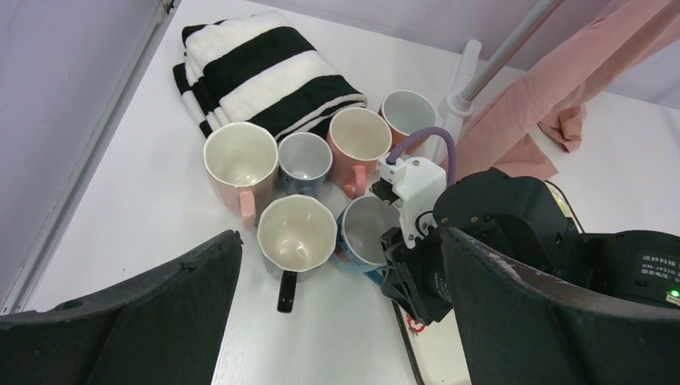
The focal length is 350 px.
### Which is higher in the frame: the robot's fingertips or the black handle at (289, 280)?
In the frame, the robot's fingertips appear higher than the black handle at (289, 280).

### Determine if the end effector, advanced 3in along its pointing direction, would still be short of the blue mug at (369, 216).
yes

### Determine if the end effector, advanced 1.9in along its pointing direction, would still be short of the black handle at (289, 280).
yes

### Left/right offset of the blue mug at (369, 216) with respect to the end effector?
Something like 1.3in to the right.

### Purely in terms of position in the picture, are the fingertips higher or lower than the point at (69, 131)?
The fingertips are lower in the picture.

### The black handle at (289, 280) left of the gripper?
yes

